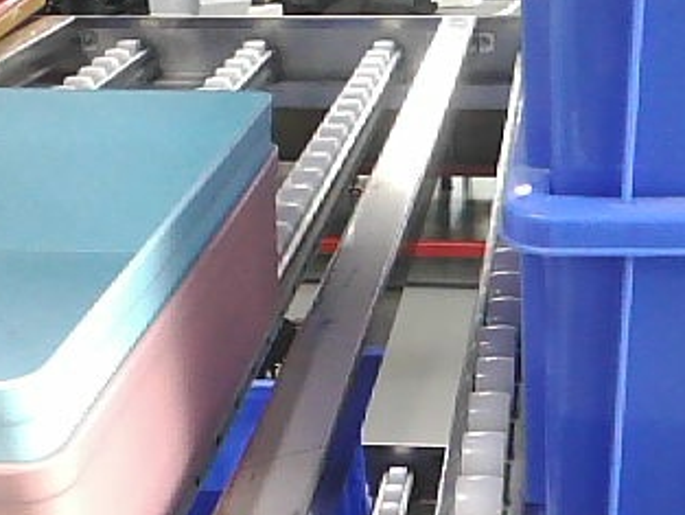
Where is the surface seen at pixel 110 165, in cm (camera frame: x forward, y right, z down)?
(65.5, -13.4, -5.4)

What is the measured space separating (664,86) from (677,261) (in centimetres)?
6.0

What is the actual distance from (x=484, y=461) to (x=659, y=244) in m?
0.204

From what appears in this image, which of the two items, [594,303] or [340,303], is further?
[340,303]

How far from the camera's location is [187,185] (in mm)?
649

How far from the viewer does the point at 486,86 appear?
116.8cm

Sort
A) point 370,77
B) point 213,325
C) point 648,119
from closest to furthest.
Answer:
point 648,119 < point 213,325 < point 370,77

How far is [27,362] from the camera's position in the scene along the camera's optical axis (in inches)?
22.84

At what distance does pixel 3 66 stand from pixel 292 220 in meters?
0.461

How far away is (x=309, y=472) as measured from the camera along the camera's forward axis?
0.485 meters

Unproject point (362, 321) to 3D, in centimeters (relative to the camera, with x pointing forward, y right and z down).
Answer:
(60.7, 1.1, 3.6)

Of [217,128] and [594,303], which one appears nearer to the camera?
[594,303]

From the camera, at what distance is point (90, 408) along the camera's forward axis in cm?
39.6

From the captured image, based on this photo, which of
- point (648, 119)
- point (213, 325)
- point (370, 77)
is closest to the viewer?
point (648, 119)

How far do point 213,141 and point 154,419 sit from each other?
217 millimetres

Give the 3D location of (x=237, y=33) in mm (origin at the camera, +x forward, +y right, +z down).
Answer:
(1219, -113, -245)

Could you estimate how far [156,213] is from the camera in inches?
26.10

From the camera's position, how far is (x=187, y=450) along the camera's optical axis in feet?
1.672

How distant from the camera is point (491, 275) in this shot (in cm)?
70.8

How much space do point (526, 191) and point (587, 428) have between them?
0.324 ft

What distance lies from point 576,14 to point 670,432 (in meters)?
0.161

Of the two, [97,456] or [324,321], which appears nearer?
[97,456]

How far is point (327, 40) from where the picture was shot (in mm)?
1201
